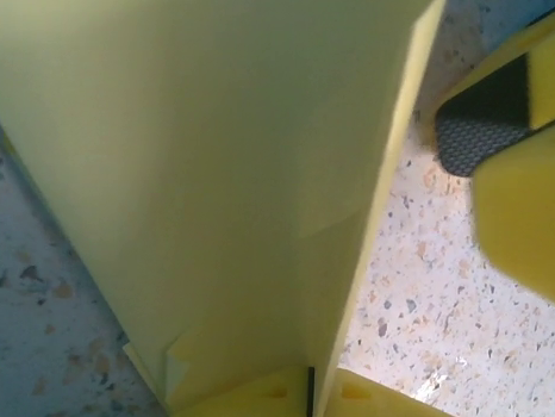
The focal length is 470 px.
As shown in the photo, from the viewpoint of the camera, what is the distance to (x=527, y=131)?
93 mm

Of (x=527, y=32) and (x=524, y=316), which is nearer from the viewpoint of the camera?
(x=527, y=32)

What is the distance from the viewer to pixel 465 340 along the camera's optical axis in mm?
121

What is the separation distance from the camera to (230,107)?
0.08m

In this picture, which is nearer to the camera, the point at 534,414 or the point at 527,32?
the point at 527,32

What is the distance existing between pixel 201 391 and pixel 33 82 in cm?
5.7

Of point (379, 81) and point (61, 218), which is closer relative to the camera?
point (61, 218)

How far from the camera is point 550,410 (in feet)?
0.48

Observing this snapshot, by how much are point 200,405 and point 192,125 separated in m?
0.04

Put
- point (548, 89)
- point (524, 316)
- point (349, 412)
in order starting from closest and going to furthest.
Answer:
point (349, 412), point (548, 89), point (524, 316)

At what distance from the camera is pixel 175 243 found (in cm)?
7.9

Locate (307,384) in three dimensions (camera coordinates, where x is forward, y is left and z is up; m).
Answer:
(0.079, -0.005, -0.031)

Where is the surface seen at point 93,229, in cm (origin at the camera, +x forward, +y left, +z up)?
(7.3, 2.8, -0.3)

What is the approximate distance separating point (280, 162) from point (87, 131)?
33 mm

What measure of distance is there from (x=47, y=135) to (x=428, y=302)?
0.294 ft

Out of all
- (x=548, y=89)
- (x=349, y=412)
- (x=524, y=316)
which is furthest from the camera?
(x=524, y=316)

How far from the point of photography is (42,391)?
7.2cm

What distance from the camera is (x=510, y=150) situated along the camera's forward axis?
0.194 feet

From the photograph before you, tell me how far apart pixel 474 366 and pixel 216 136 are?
0.10m

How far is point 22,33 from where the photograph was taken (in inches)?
2.57

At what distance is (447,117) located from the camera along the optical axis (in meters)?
0.10

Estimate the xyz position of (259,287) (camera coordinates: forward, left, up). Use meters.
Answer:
(0.087, 0.003, -0.015)

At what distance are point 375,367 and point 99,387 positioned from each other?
0.06 metres
